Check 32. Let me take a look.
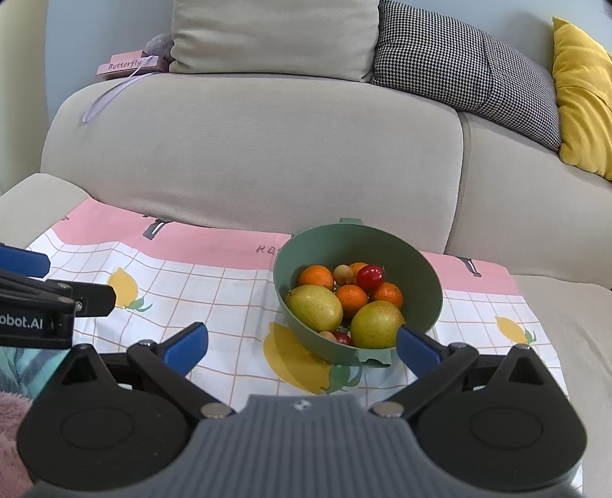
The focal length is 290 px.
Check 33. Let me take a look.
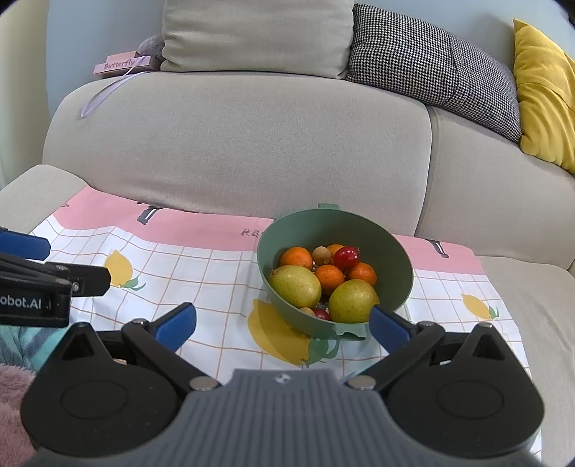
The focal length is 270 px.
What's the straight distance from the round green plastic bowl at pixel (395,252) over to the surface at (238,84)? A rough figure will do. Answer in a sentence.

My estimate is 17 in.

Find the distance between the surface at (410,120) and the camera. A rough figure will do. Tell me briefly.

Close to 19 in.

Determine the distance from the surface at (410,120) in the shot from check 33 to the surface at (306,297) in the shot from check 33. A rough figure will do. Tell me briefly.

Straight line: 17 in.

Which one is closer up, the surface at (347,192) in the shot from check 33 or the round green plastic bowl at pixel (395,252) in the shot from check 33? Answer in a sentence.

The round green plastic bowl at pixel (395,252) in the shot from check 33 is closest.

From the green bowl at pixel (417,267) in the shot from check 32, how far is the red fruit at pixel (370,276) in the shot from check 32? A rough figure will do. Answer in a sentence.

I'd say 3 in.

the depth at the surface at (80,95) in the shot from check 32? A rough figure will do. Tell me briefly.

Approximately 19 in.

